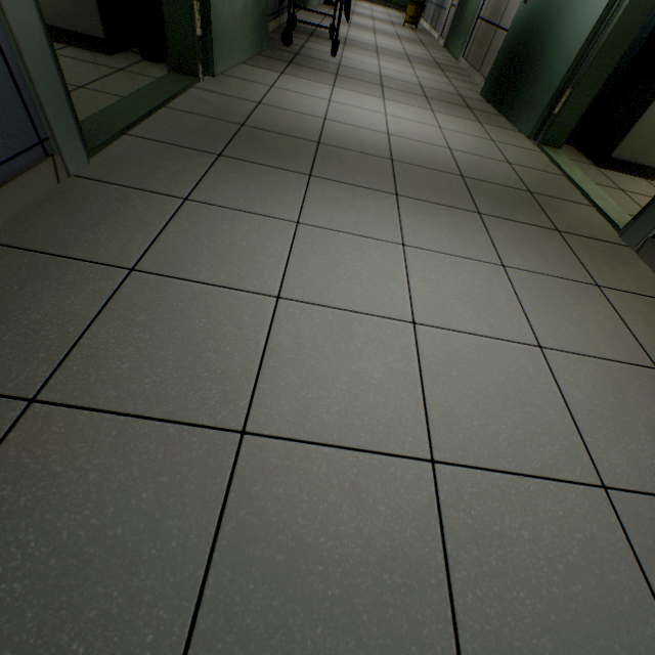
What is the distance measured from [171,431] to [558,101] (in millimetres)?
3859

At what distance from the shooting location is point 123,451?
0.74 metres

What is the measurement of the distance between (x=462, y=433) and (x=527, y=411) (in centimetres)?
26

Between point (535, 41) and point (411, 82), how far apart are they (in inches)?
51.0

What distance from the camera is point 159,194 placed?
1433 mm

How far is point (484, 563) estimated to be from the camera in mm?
733

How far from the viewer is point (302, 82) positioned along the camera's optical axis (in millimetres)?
3051

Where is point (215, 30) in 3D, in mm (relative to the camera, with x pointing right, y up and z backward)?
(-815, 2163, -2383)

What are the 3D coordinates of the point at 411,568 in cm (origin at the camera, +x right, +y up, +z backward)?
(18, -52, -70)

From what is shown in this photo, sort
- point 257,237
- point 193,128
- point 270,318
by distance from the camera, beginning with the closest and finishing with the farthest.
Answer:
point 270,318
point 257,237
point 193,128

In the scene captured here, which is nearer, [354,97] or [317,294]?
[317,294]

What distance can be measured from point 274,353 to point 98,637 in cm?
67

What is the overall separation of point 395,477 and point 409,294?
720 millimetres

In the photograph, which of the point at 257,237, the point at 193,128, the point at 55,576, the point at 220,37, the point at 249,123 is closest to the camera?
the point at 55,576

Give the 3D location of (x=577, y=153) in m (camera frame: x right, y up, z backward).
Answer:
(2.47, 1.72, -3.23)

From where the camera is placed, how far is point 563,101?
2826 millimetres

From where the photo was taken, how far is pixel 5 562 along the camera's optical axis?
1.94 feet

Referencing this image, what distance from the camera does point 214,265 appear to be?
1.20 metres

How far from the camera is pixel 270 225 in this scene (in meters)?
1.44

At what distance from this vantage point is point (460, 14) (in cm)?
611

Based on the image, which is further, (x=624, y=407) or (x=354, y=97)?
(x=354, y=97)

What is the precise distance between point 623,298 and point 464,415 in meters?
1.26

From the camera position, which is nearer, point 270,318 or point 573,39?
point 270,318
